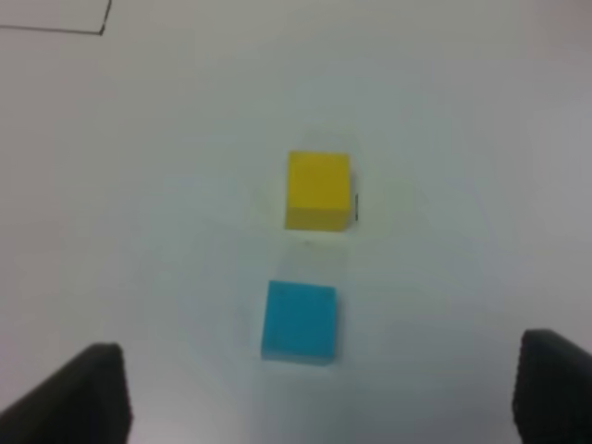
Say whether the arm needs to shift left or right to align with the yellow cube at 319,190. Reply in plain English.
Compared with the jaws, the yellow cube at 319,190 is off to the right.

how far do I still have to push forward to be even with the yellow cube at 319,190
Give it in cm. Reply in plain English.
Ignoring sideways offset, the yellow cube at 319,190 is ahead of the fingertips along the approach axis by 21.9 cm.

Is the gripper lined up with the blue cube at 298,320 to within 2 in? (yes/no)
No.

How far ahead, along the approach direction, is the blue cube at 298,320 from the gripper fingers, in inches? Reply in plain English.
The approach-axis offset between the TCP and the blue cube at 298,320 is 6.4 in.

